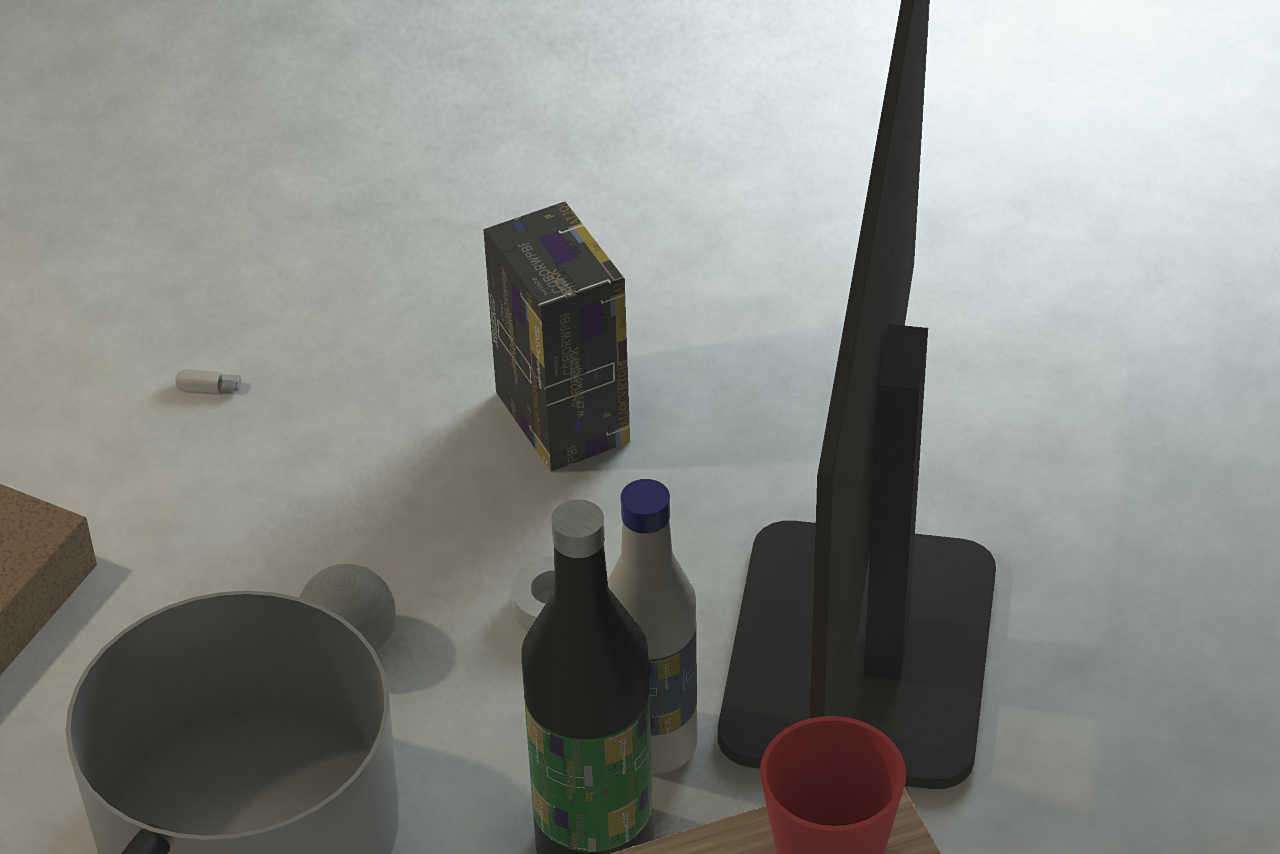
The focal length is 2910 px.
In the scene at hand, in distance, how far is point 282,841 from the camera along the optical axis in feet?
5.742

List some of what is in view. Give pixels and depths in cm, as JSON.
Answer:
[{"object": "bottle", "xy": [660, 619], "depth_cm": 180.8}, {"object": "cup", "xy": [832, 787], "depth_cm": 154.0}]

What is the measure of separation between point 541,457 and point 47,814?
44.8cm

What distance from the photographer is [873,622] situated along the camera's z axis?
1.912 m

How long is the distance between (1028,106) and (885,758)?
1.010 metres

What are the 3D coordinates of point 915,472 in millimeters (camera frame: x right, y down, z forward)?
(173, 29, 1830)

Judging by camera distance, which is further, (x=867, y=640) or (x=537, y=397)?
(x=537, y=397)

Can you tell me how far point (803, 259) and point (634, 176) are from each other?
0.551 ft

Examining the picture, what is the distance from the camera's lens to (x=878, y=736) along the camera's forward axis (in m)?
1.505

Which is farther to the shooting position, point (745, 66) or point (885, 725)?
point (745, 66)

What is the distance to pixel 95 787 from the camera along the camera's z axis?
1.864m

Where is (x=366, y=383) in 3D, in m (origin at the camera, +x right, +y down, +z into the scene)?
(-0.205, -0.033, 2.179)

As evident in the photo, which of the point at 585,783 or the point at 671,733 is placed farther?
the point at 671,733

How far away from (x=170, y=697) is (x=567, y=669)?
34.0 centimetres

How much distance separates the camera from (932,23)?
248.0cm

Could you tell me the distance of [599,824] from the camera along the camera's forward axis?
5.892 feet

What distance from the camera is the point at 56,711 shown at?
6.422 ft

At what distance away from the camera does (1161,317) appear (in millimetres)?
2212
